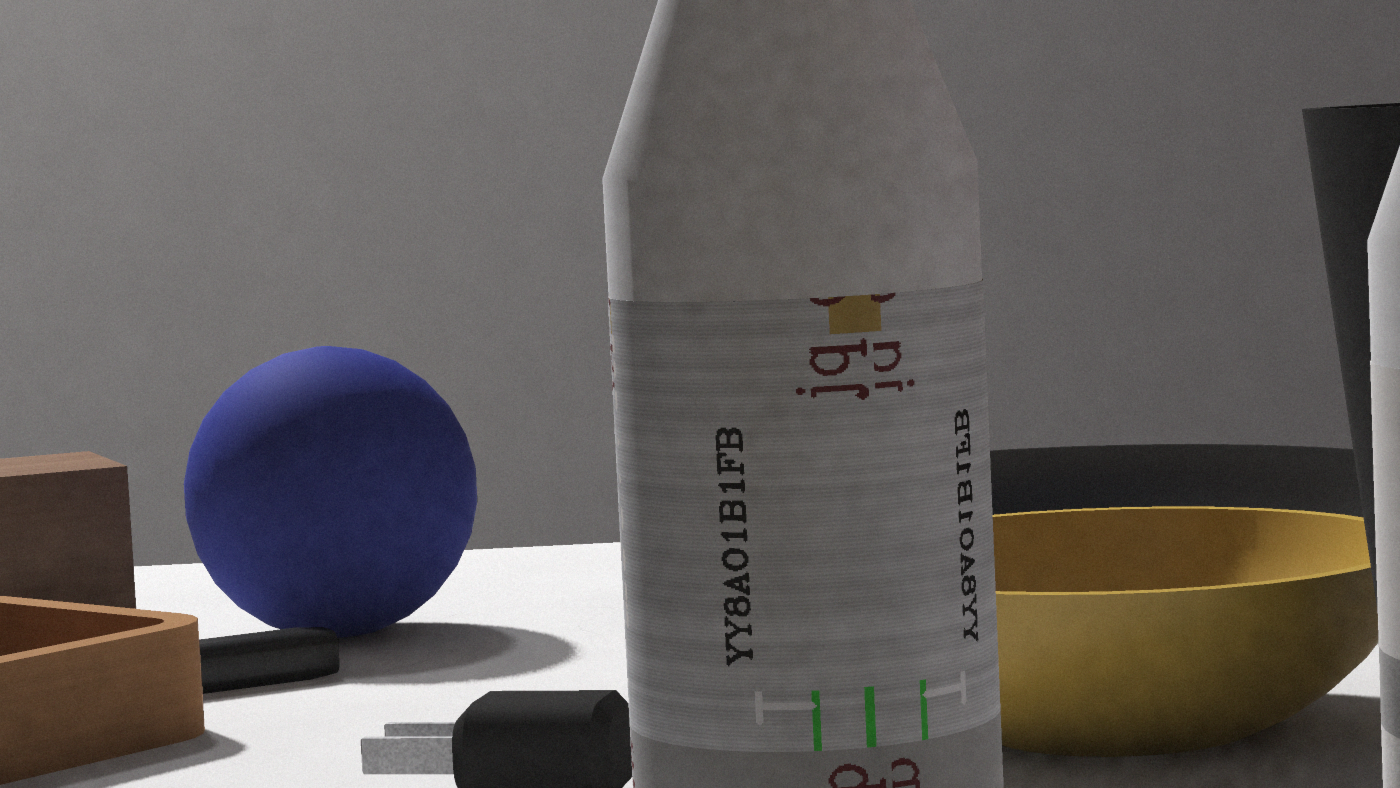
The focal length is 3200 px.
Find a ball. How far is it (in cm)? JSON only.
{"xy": [330, 491], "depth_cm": 70.1}
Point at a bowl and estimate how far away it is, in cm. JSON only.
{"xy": [1176, 638], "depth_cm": 53.2}
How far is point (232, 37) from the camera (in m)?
3.453
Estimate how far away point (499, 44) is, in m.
3.513
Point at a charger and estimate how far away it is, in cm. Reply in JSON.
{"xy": [515, 742], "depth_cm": 53.8}
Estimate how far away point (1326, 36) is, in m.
3.710
